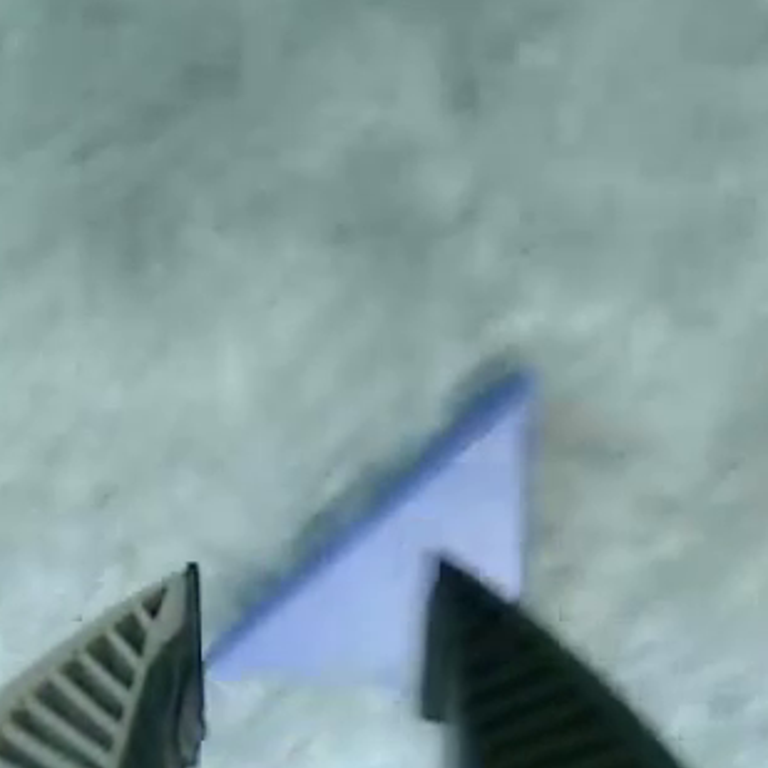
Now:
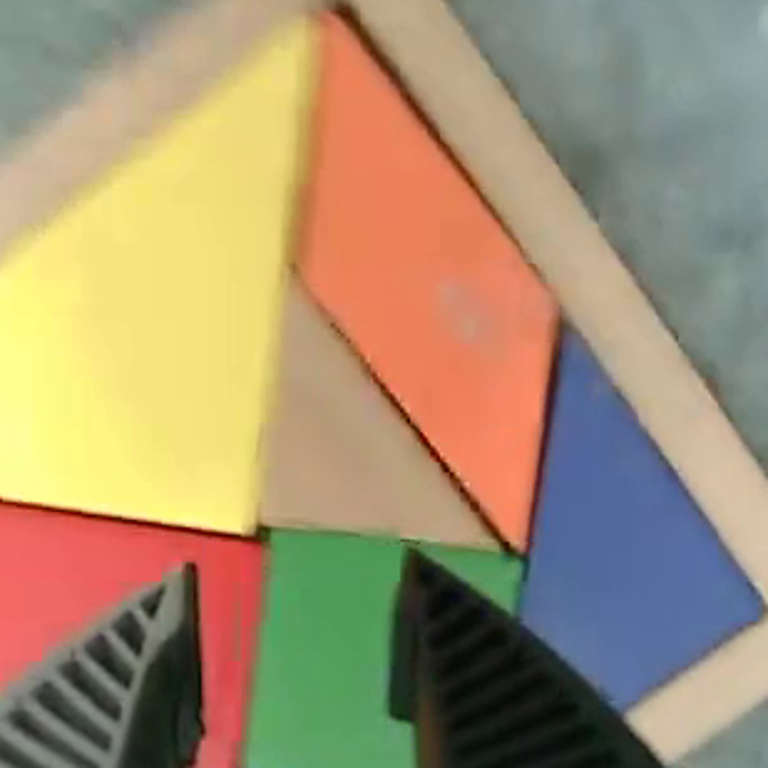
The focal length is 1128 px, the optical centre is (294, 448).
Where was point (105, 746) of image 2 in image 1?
on the gripper
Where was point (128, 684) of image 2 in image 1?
on the gripper
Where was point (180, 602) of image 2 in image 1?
on the gripper
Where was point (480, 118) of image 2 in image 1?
out of view
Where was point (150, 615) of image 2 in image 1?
on the gripper
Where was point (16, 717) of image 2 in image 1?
on the gripper
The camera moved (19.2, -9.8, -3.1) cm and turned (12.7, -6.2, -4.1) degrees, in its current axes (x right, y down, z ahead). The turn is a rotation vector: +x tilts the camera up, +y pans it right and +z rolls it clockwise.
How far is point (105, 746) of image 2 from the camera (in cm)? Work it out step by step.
Same point in image 1: it moves with the camera, so can't triangulate
Depth: about 9.9 cm
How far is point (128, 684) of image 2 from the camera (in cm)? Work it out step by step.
Same point in image 1: it moves with the camera, so can't triangulate
Depth: about 10.8 cm
